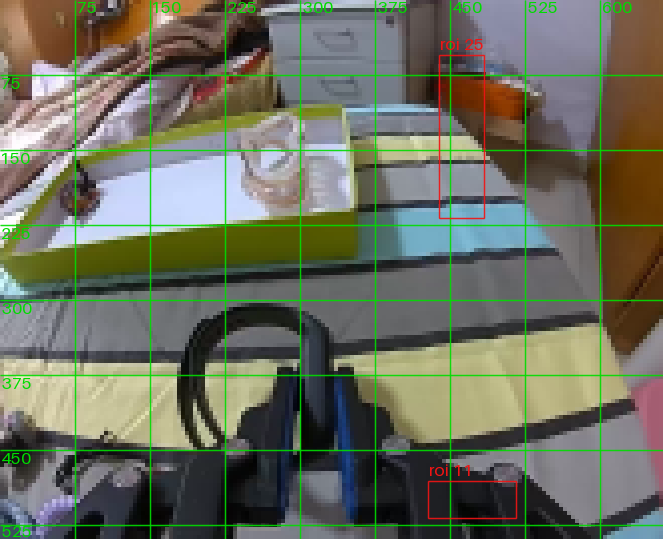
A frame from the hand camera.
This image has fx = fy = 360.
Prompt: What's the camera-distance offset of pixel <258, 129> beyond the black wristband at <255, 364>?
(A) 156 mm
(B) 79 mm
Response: (B) 79 mm

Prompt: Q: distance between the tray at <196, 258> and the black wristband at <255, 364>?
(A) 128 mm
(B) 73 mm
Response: (B) 73 mm

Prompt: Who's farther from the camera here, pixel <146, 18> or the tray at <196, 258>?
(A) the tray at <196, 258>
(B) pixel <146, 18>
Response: (B) pixel <146, 18>

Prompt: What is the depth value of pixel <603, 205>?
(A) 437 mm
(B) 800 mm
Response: (B) 800 mm

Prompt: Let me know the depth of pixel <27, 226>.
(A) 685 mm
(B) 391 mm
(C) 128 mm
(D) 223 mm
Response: (D) 223 mm

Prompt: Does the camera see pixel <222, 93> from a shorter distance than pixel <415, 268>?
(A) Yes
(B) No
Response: (B) No

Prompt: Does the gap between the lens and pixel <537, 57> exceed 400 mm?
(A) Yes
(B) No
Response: (A) Yes

